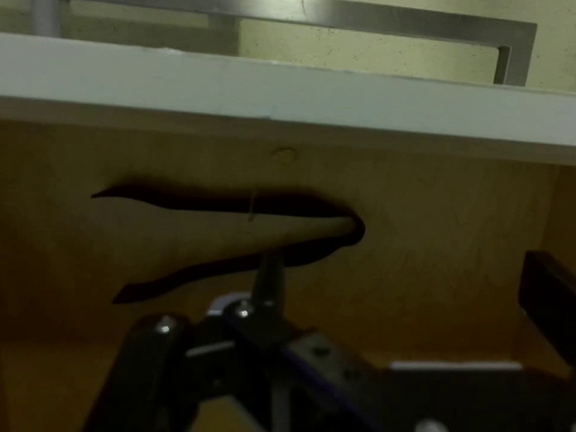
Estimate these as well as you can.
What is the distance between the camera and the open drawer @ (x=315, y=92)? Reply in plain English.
The open drawer @ (x=315, y=92) sits about 14.8cm away.
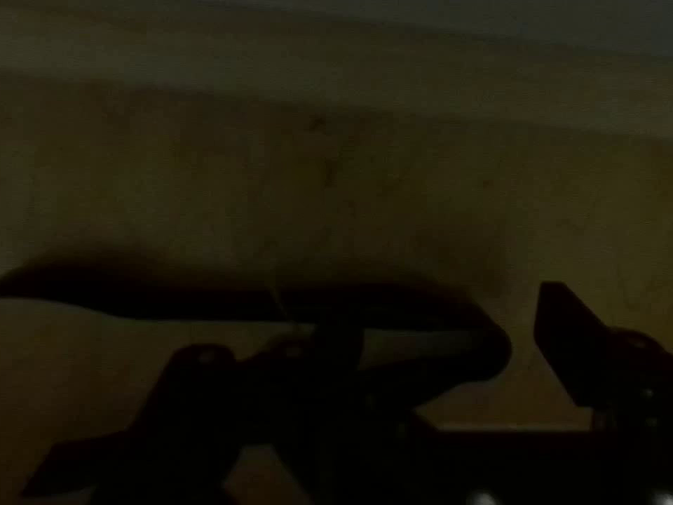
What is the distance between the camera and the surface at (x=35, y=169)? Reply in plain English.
The surface at (x=35, y=169) sits about 15.8cm away.
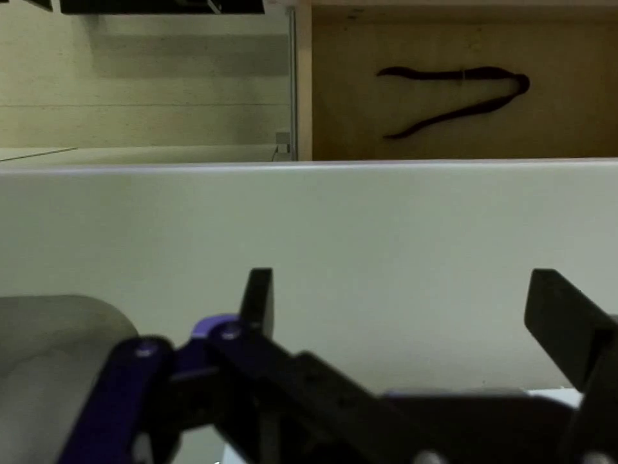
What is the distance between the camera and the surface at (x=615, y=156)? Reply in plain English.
The surface at (x=615, y=156) sits about 54.5cm away.
